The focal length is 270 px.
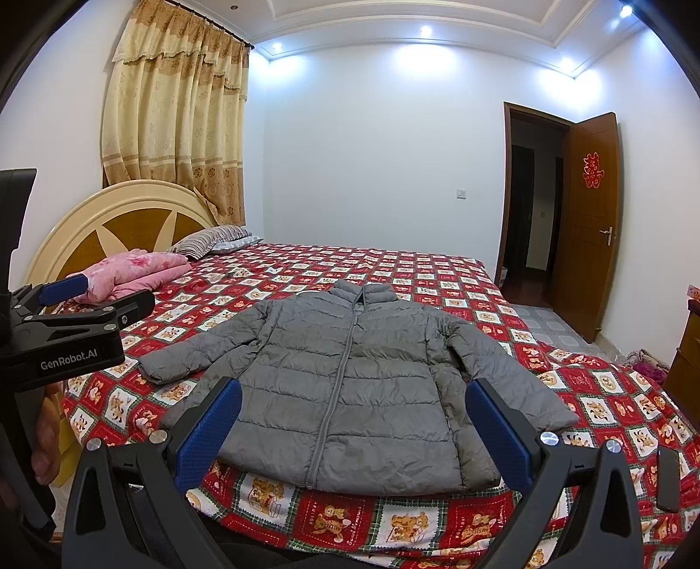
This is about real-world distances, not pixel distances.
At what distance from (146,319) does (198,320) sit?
7.73 inches

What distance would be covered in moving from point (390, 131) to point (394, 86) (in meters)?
0.511

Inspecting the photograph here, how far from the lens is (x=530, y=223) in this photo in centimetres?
337.1

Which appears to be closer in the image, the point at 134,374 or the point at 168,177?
the point at 134,374

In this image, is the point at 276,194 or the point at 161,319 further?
the point at 276,194

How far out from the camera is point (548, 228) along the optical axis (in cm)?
333.8

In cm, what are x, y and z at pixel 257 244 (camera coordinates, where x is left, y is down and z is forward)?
(69.4, -42.4, 185.2)

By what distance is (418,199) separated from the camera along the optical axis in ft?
7.672

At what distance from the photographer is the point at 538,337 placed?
181.9cm

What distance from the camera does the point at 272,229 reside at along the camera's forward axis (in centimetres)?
276.3

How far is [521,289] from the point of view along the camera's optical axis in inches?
120.40

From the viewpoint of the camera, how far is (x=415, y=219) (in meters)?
2.412

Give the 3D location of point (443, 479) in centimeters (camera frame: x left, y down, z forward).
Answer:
(-11.4, 22.3, 27.2)

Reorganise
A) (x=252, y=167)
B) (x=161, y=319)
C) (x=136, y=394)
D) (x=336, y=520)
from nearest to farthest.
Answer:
(x=336, y=520) < (x=136, y=394) < (x=161, y=319) < (x=252, y=167)

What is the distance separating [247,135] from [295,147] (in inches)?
20.82

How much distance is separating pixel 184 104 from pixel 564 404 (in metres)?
2.368

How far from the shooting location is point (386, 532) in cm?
23.6
